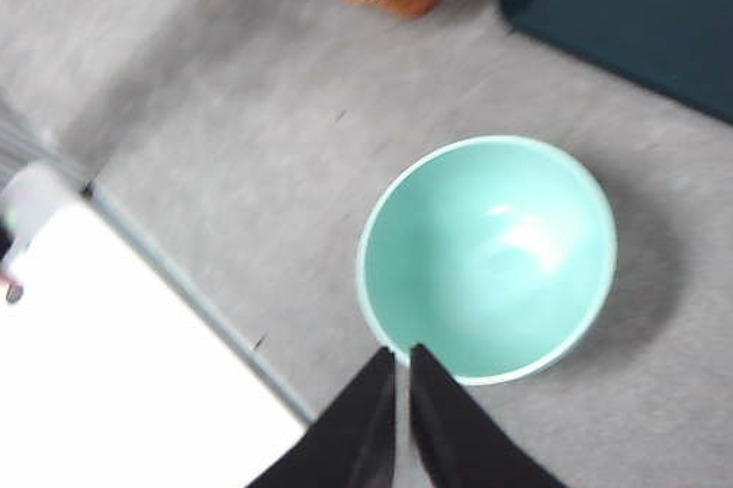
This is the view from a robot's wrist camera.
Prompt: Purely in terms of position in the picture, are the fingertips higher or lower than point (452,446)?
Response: higher

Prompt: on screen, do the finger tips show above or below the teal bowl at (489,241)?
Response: below

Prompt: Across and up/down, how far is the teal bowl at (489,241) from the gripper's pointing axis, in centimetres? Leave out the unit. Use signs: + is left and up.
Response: -4.8, -7.1

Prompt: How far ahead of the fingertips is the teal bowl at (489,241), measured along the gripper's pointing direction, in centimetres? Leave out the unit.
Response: 21.8

